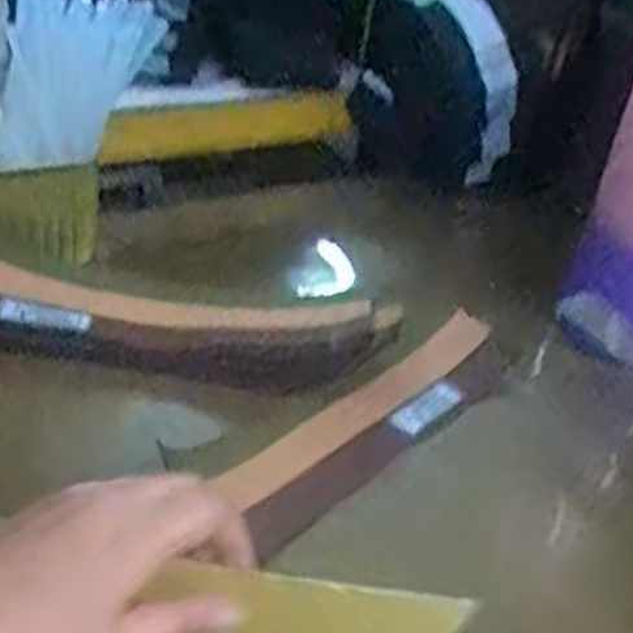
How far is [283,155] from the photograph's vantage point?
96.9 cm

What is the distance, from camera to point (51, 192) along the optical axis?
0.705 meters

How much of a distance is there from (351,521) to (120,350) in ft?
0.616

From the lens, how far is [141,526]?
0.347 meters

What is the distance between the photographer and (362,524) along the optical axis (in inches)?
22.27

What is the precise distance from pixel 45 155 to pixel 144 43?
10.4 cm

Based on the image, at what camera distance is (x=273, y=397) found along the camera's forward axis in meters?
0.625

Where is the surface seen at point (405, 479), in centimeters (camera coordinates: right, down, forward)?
(5.2, 9.7, 58.9)

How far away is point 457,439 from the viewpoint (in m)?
0.618

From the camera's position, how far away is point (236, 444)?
59.6 cm

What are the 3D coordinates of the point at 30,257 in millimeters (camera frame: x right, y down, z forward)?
(-201, -40, 704)

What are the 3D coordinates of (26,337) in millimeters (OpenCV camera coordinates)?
(-184, 13, 626)

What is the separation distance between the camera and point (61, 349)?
0.630 meters

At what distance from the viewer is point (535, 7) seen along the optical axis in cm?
104.4

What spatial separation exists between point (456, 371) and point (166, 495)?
0.324 metres
